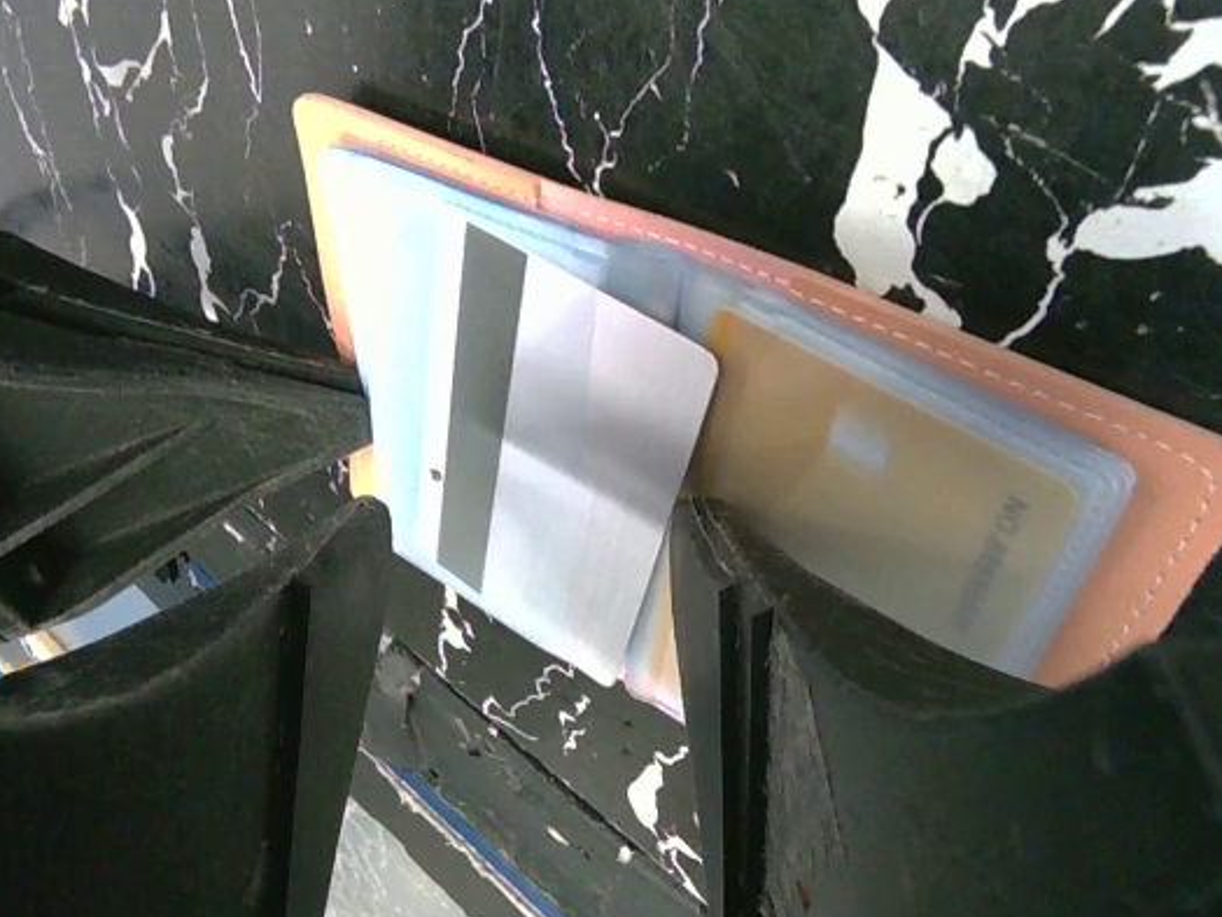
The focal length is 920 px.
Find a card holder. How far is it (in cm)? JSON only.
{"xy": [1192, 481], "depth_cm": 10.1}
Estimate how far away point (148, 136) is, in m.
0.225
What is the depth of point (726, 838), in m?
0.113
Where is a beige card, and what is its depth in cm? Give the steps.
Position in the image: (917, 516)
Edges: (710, 414), (1046, 582)
Span in the image = √((1046 - 710)² + (582 - 414)²) = 376 px
Actual span ≈ 5.0 cm
Depth = focal length · actual span / span in the image = 920 · 5.0 / 376 = 12.2 cm
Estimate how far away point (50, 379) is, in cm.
15.5
